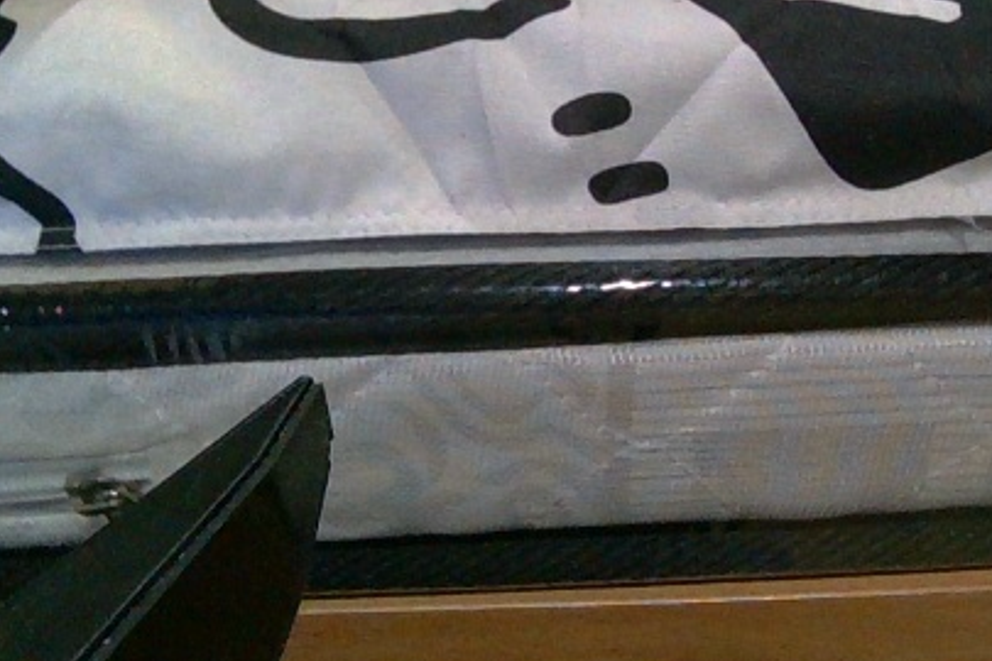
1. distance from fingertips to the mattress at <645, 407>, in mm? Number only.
104
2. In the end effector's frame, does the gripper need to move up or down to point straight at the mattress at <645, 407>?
down
